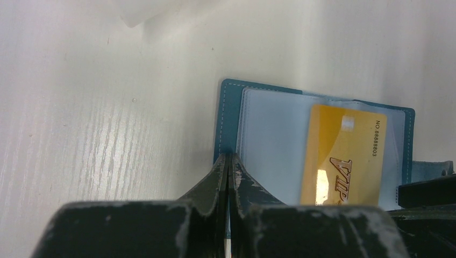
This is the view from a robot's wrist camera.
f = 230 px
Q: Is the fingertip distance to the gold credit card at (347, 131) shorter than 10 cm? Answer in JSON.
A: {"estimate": true}
